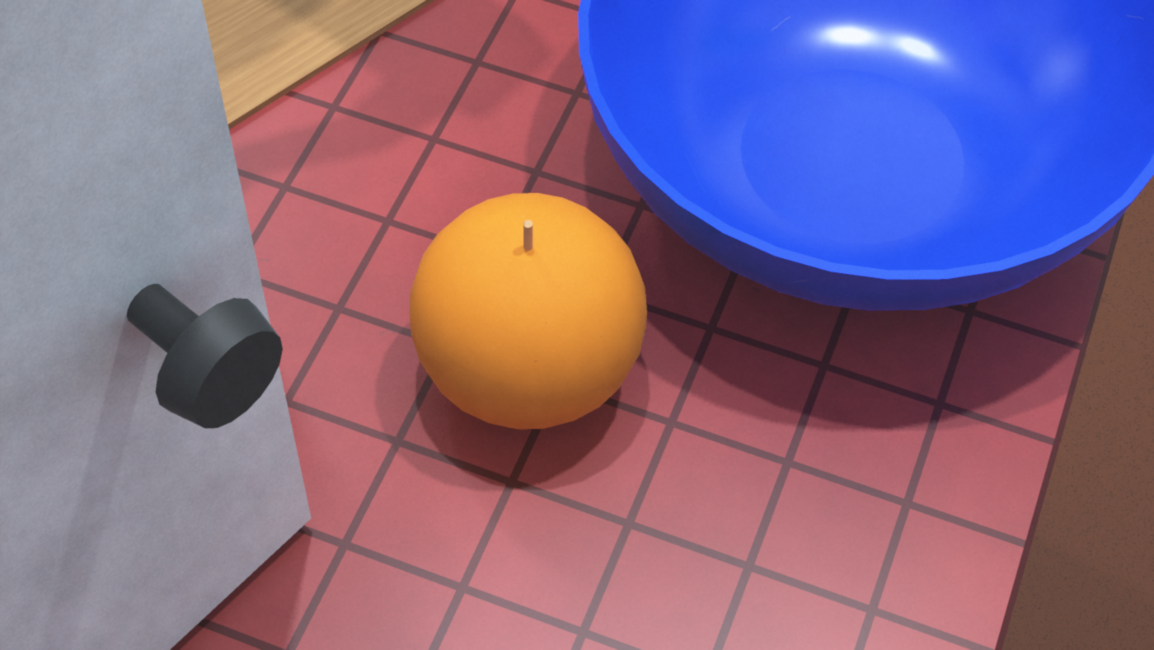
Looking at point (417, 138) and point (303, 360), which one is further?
point (417, 138)

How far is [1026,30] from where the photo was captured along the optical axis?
0.592 metres

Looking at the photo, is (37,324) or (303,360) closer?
(37,324)

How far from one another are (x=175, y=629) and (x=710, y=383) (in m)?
0.167

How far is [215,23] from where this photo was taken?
0.612 metres

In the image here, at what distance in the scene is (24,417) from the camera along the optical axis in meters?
0.372

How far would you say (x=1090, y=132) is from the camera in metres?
0.566

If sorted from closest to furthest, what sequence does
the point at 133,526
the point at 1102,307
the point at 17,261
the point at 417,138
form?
1. the point at 17,261
2. the point at 133,526
3. the point at 417,138
4. the point at 1102,307

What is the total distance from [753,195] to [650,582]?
0.135 m

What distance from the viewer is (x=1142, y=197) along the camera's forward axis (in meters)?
1.783

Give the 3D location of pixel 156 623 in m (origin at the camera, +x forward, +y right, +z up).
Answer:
(0.470, -0.107, -0.076)

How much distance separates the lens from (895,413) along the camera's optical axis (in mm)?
537

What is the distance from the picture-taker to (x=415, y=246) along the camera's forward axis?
1.858 feet

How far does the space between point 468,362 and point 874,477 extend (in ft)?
0.402

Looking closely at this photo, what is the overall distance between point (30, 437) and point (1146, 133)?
0.330 meters

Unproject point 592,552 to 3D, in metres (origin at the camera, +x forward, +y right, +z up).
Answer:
(0.510, 0.004, -0.063)

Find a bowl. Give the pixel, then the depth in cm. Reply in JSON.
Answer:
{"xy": [878, 135], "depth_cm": 58.9}

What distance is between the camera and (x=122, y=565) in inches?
17.27
